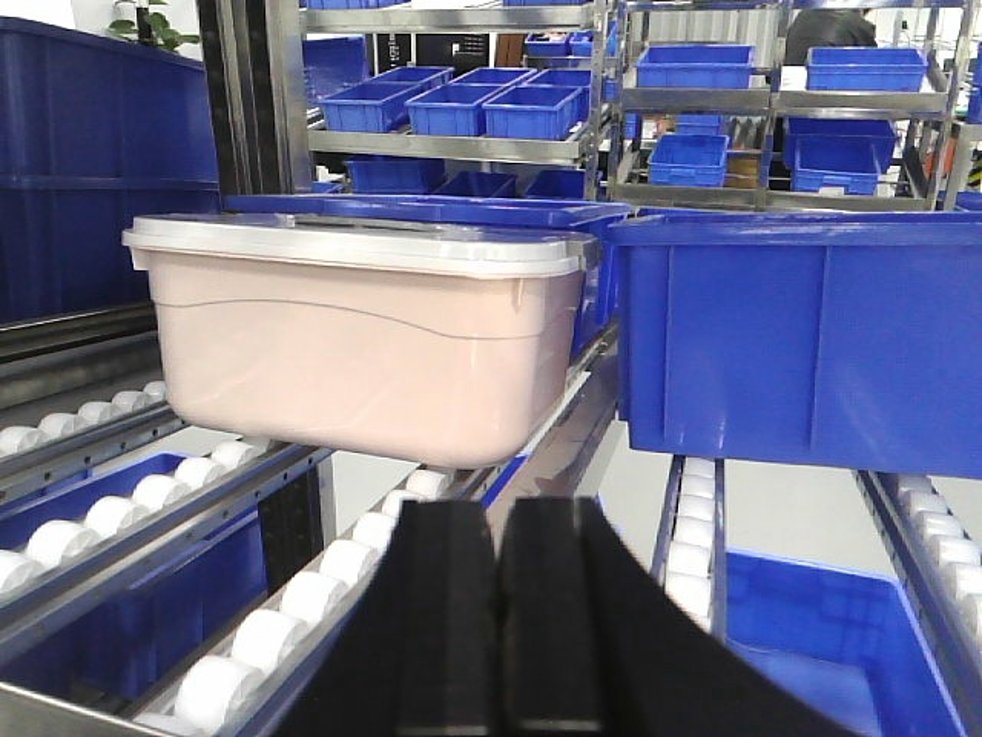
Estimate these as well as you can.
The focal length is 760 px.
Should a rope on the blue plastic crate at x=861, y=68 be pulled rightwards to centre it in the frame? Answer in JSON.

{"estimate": "no"}

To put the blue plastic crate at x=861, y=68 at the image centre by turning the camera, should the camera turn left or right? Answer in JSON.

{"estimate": "right"}

